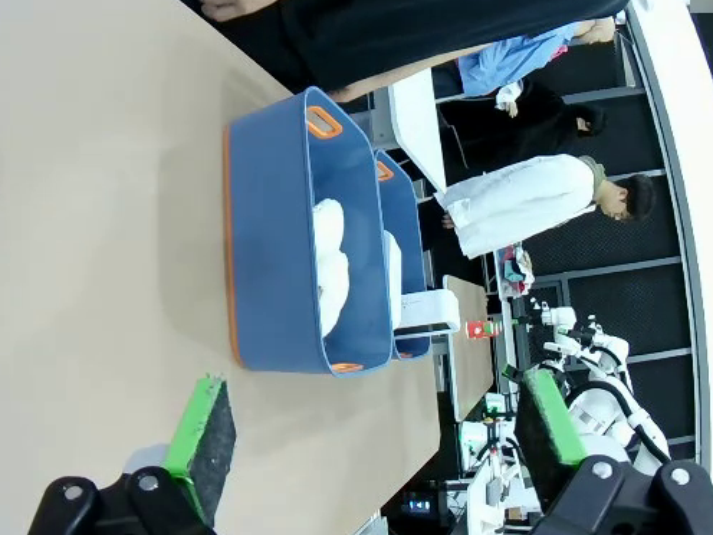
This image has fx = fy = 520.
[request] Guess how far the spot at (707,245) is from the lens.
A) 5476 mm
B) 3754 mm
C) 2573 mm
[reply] B) 3754 mm
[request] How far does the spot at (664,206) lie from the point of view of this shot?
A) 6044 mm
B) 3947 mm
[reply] B) 3947 mm
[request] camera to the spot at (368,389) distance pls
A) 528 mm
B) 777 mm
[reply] B) 777 mm
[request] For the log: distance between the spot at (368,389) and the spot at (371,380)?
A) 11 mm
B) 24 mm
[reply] B) 24 mm
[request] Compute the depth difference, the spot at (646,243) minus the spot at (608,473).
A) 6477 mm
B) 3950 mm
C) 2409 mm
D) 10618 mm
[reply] B) 3950 mm
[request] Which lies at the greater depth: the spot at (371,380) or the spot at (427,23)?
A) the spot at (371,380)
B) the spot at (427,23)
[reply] A) the spot at (371,380)
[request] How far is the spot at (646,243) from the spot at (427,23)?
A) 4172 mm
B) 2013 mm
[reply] A) 4172 mm
